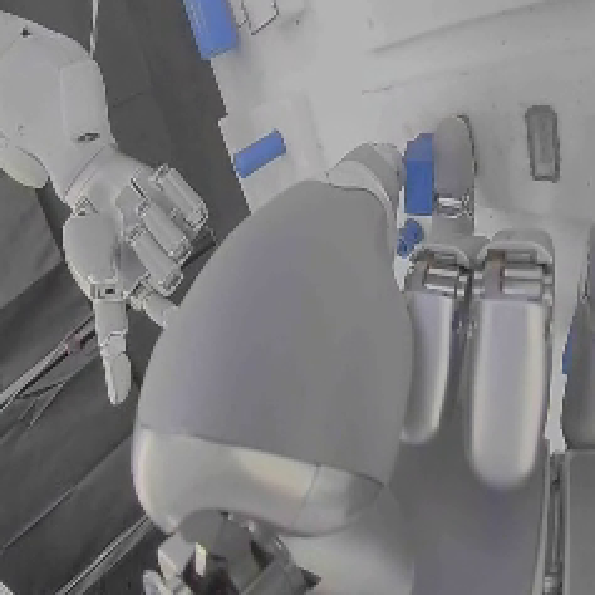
Question: I'd like the distance from the camera to the spot at pixel (593,171).
Answer: I'd estimate 8.2 cm.

Question: From this vantage point, how far off is the spot at pixel (392,18)?
Answer: Roughly 11.8 cm.

Question: What's the z-distance of the spot at pixel (124,139) from the camera?
Answer: The camera is 95.0 cm from the spot at pixel (124,139).

Question: depth from camera for the spot at pixel (530,79)
Answer: Roughly 8.5 cm from the viewpoint.

Question: Quick one: depth of the spot at pixel (124,515)?
Answer: About 108.2 cm.

